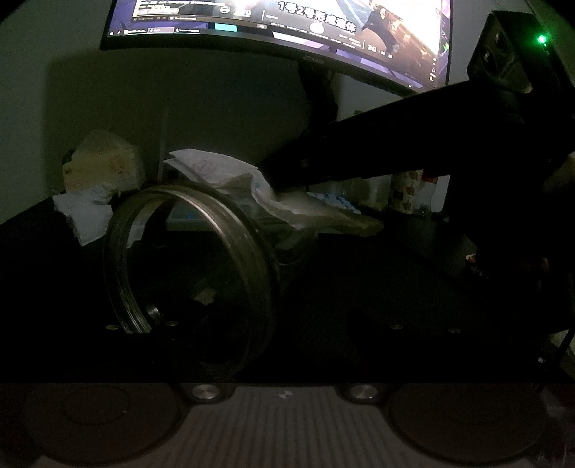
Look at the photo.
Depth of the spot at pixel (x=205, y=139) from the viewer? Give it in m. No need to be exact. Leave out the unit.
0.63
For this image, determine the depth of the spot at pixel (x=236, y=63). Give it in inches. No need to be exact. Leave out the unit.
22
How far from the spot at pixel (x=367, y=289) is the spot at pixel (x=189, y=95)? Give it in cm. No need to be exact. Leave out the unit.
61
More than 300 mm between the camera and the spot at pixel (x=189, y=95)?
yes
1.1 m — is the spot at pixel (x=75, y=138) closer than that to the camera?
yes
